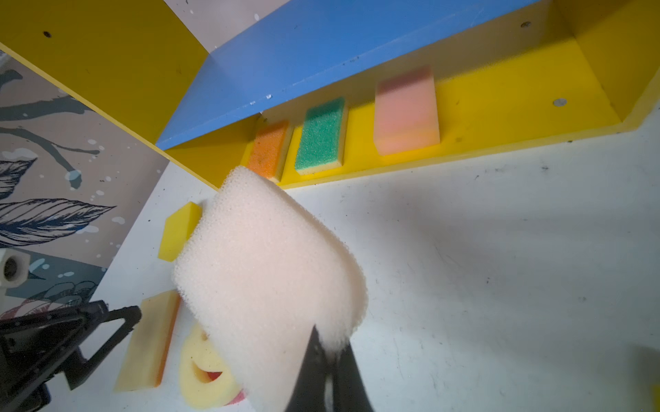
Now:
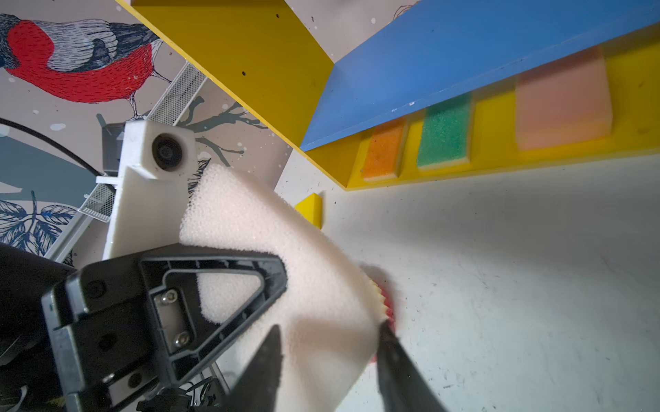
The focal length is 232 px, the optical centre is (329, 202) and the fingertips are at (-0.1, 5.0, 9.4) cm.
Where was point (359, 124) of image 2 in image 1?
[218, 117]
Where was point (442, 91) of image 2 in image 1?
[295, 84]
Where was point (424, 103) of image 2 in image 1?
[281, 97]
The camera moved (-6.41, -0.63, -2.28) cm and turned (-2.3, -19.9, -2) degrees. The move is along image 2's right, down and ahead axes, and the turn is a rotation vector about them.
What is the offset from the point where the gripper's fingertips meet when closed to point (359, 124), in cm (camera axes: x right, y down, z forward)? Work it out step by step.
In image 1: (218, 117)
Lens distortion: small
Without the rotation = (218, 117) rotated by (2.3, 19.9, 2) degrees = (308, 112)
Parallax in x = 308 - 359 = -51 px
Pixels from centre = 308 - 329 = -21 px
Depth = (focal length · move right - pixels from centre · move ahead) / parallax = (232 · (-6.41) - (-21) · (-2.28)) / (-51) = (-1487.12 - 47.88) / (-51) = -1535 / (-51) = 30.1 cm
Right of the camera ≈ 4.0 cm
Down from the camera ≈ -9.6 cm
Offset = (right, down, depth) - fingertips = (4.0, -9.6, 30.1) - (-0.1, 5.0, 9.4) = (4.1, -14.6, 20.7) cm
Between the fingers? no
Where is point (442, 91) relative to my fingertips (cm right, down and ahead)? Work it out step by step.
In image 1: (295, 84)
Lens distortion: small
Without the rotation = (295, 84) rotated by (2.3, 19.9, 2) degrees = (381, 71)
Parallax in x = 381 - 442 = -61 px
Pixels from centre = 381 - 329 = 52 px
Depth = (focal length · move right - pixels from centre · move ahead) / parallax = (232 · (-6.41) - 52 · (-2.28)) / (-61) = (-1487.12 - (-118.56)) / (-61) = -1368.56 / (-61) = 22.4 cm
Right of the camera ≈ 11.0 cm
Down from the camera ≈ -10.1 cm
Offset = (right, down, depth) - fingertips = (11.0, -10.1, 22.4) - (-0.1, 5.0, 9.4) = (11.1, -15.1, 13.0) cm
Between the fingers? no
